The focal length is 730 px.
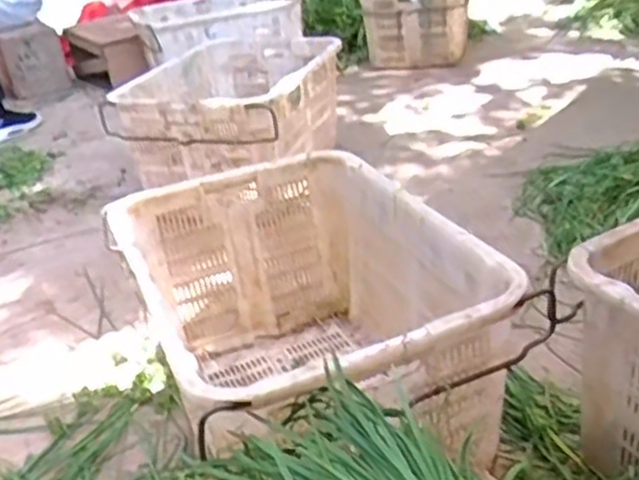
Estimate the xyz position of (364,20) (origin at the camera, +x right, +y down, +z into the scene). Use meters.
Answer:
(0.164, -0.794, 2.691)

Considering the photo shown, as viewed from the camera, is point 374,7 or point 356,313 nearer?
point 356,313

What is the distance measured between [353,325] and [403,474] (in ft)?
2.507

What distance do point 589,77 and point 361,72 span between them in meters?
0.759

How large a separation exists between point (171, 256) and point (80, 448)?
36.2 cm

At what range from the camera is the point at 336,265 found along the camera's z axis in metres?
1.428

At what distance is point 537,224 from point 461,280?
2.350 ft

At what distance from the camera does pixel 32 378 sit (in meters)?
1.373

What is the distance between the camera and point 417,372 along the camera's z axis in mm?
867

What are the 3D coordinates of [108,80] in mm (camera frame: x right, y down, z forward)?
(-781, -590, 2776)

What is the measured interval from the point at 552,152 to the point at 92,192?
4.187 feet

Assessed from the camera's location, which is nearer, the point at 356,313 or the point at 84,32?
the point at 356,313

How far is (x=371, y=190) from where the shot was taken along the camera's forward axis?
4.037 ft

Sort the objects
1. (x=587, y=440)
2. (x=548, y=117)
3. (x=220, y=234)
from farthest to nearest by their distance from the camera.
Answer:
(x=548, y=117) > (x=220, y=234) > (x=587, y=440)

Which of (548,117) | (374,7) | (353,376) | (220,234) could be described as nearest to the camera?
(353,376)

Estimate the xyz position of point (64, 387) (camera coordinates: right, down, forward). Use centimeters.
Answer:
(-46.4, 26.8, 133.7)

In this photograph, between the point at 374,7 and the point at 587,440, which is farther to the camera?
the point at 374,7

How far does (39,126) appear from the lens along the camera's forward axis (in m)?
2.539

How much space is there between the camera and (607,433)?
972 mm

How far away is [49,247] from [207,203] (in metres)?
0.701

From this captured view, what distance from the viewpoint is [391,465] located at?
27.36 inches

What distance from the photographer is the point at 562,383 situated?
1215 millimetres

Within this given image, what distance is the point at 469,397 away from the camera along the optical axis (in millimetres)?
943
